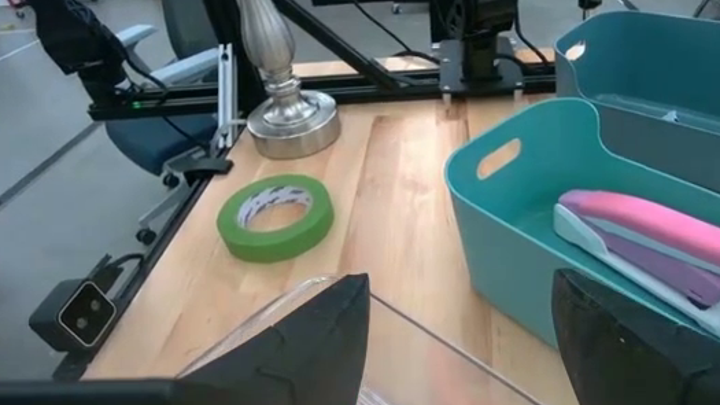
Question: How far should the jaws open to grab the green tape roll @ [276, 245]? Round it. Use a full sentence.
Answer: The estimated width of the green tape roll @ [276, 245] is 11 cm.

Question: Could you estimate how far the teal bin @ [715, 94] is from the camera? Round it. Use a full sentence.
Answer: The camera sees the teal bin @ [715, 94] at a depth of 55 cm.

